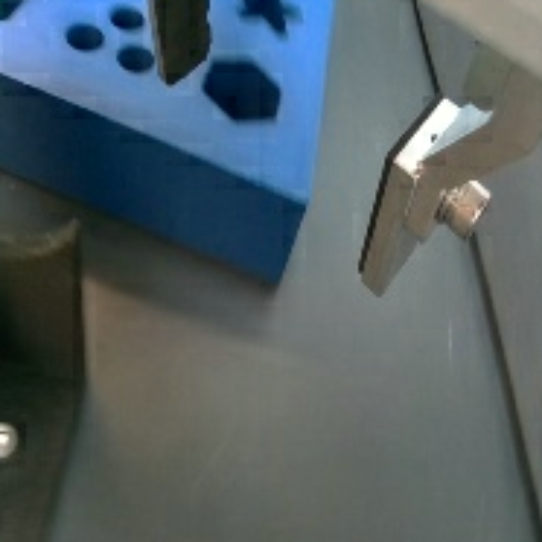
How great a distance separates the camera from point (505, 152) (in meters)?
0.09

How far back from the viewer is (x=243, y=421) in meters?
0.20

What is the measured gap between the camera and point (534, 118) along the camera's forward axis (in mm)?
88

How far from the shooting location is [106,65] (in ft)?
0.69

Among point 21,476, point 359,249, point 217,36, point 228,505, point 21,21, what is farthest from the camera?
point 359,249

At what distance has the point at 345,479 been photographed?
0.672 ft

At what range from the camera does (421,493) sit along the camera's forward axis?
21.2cm

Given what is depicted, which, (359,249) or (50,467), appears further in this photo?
(359,249)

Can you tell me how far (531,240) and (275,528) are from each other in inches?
7.79

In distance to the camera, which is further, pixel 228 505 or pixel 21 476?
pixel 228 505

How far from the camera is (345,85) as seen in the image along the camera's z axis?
1.144 ft

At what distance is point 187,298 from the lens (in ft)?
0.74

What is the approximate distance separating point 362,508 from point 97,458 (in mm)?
112

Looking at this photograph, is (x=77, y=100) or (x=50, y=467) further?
(x=77, y=100)

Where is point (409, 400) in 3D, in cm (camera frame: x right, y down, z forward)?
(6.9, 4.8, 23.3)

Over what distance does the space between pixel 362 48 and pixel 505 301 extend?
20.2cm

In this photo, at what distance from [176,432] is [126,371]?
0.099ft

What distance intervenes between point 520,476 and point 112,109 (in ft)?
0.77

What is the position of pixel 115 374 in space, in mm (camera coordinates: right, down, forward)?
(-68, 34, 197)

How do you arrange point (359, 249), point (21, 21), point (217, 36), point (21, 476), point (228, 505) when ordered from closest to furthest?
point (21, 476)
point (228, 505)
point (21, 21)
point (217, 36)
point (359, 249)

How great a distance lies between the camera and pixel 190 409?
20.0 centimetres

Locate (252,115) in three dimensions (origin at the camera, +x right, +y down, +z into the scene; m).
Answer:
(-0.011, -0.068, 0.259)

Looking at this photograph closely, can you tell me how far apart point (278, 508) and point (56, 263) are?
0.12 m
